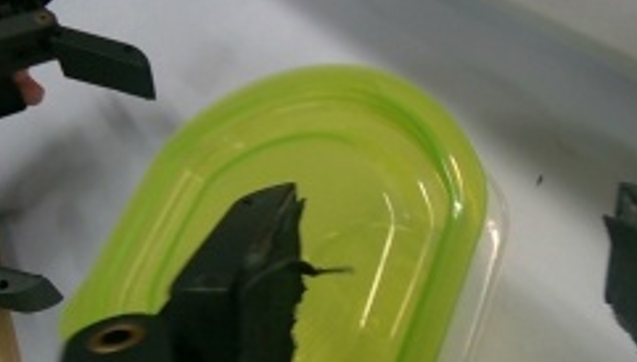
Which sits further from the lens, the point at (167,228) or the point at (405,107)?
point at (167,228)
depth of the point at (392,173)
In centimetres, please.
13.5
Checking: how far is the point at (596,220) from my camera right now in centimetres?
15.7
